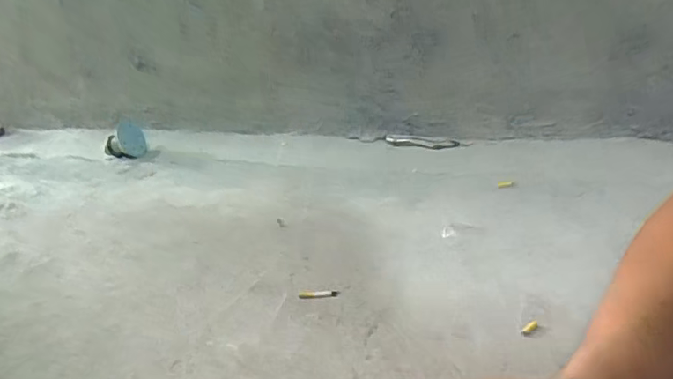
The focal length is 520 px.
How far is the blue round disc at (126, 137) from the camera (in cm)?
153.4
